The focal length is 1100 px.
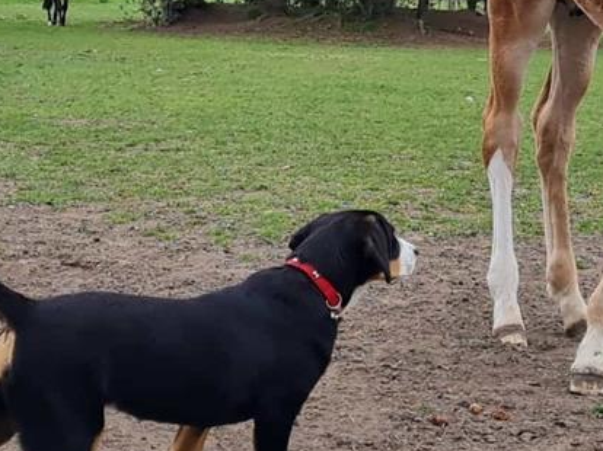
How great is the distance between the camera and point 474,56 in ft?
76.7

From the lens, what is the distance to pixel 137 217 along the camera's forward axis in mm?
7888

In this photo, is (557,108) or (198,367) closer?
(198,367)

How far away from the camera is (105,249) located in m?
6.99

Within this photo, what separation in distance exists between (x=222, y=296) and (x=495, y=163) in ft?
8.79

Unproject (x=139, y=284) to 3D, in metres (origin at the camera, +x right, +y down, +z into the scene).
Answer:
(-0.89, 0.32, 6.21)

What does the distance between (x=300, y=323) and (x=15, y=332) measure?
83 centimetres

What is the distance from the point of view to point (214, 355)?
3.24m

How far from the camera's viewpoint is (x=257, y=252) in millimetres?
6929

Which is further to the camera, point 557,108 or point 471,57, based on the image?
point 471,57

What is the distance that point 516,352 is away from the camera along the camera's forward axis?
5.34 metres

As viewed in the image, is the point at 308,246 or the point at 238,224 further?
the point at 238,224

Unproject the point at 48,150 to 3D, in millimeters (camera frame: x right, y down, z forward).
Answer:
(-2386, -717, 10636)

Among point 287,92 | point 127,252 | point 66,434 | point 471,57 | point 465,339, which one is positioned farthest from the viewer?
point 471,57

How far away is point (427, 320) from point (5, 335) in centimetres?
300

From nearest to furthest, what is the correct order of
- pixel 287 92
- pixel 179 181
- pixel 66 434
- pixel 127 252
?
pixel 66 434
pixel 127 252
pixel 179 181
pixel 287 92

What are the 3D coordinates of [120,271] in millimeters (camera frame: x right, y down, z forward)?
(-1042, 261, 6493)

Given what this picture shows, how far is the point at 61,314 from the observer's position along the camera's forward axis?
317cm

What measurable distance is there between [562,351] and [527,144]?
680cm

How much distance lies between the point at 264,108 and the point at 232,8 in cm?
1819

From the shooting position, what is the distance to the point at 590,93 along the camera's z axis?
53.6 ft

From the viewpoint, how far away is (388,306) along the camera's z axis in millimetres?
5991

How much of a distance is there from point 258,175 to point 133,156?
1470mm
